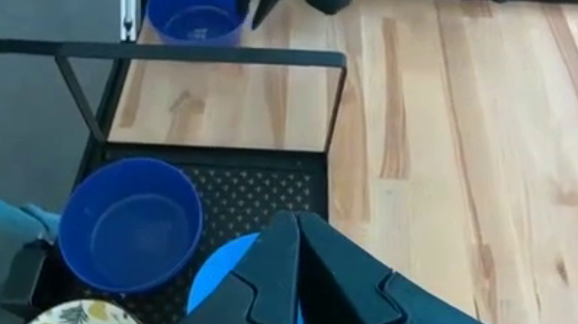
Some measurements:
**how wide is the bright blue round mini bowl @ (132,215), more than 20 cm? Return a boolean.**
False

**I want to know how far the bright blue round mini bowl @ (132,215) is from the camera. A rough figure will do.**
44 cm

